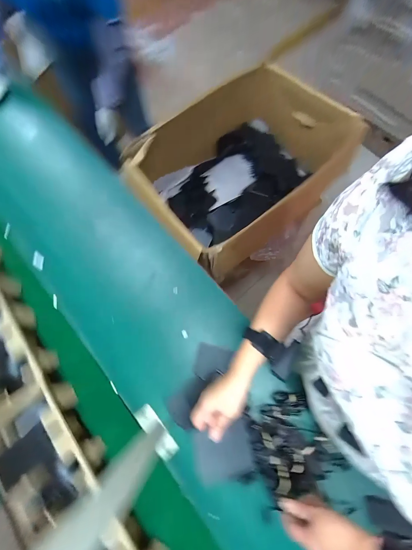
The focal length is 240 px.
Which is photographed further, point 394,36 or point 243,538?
point 394,36

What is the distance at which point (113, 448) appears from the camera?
1.746 ft

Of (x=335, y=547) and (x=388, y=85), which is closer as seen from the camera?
(x=335, y=547)

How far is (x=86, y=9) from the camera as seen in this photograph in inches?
24.54

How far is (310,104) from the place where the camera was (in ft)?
3.554

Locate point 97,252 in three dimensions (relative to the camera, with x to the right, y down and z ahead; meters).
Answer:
(-0.325, -0.067, 0.707)

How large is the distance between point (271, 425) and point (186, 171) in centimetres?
90.3

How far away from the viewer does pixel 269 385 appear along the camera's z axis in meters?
0.544

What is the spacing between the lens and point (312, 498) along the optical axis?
0.434 metres

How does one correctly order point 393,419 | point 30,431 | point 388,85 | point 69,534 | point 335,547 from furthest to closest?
point 388,85 > point 30,431 > point 69,534 > point 335,547 > point 393,419

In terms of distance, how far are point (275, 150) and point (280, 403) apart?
939mm

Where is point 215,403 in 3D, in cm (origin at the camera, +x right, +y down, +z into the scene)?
(1.7, 21.9, 40.4)

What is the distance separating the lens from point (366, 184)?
0.231m

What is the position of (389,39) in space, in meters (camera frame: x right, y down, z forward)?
(0.936, -1.202, 1.208)

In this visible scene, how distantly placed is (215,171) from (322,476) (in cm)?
101.3

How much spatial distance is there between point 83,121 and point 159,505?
1.430 meters

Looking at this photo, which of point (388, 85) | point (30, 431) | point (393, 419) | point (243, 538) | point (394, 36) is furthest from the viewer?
point (388, 85)

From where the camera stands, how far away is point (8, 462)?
442 millimetres

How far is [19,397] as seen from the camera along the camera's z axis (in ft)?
1.538

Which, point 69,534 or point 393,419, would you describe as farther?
point 69,534

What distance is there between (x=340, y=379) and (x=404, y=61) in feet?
6.176

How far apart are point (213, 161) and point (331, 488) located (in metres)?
1.081

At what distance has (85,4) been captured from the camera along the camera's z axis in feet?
1.983
